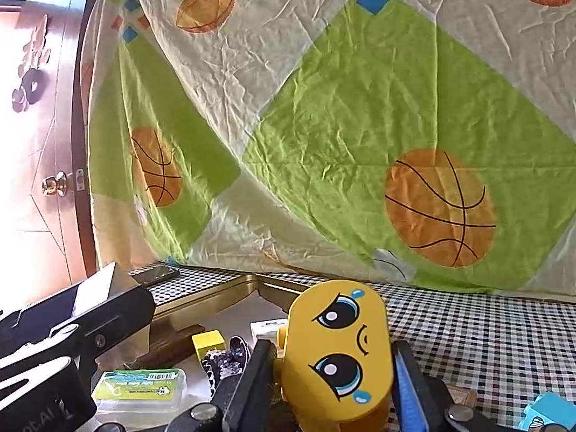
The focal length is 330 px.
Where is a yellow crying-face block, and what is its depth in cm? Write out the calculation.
Pixel: (336, 369)
Edge pixels: (284, 356), (393, 371)
Span in pixels = √((393 - 284)² + (371 - 356)²) = 110 px
Real span ≈ 3.7 cm
Depth = focal length · real span / span in pixels = 330 · 3.7 / 110 = 11.1 cm
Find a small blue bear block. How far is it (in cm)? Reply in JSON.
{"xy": [548, 409], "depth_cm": 18.2}
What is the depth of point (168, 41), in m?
0.47
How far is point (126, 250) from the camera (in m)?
0.68
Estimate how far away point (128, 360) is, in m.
0.13
